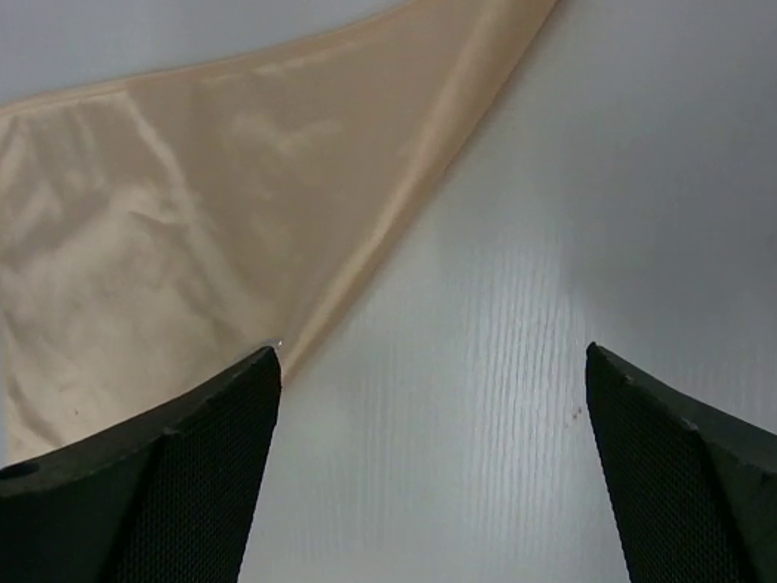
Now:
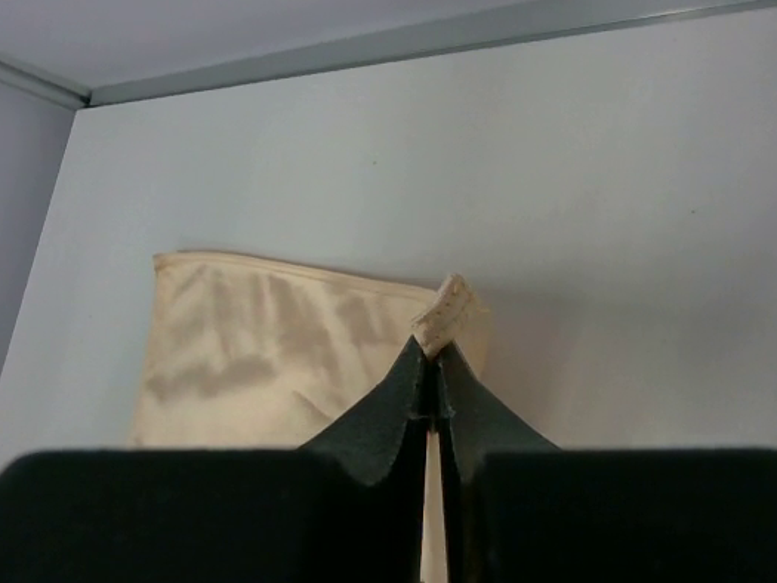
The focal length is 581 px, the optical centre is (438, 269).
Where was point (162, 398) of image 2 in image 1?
[16, 268]
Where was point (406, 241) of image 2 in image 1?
[192, 21]
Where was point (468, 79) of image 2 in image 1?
out of view
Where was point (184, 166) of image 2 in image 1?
out of view
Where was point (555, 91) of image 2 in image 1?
out of view
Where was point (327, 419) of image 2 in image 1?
[162, 226]
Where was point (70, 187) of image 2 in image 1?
out of view
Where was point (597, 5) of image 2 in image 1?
out of view
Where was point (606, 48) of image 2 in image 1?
out of view
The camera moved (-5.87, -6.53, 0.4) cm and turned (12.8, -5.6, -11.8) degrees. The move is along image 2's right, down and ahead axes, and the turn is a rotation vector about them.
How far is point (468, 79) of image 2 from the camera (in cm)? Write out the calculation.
In image 1: out of view, so can't triangulate
Depth by eye ≈ 33.6 cm
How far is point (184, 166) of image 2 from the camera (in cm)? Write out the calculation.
In image 1: out of view, so can't triangulate
Depth by eye ≈ 51.6 cm
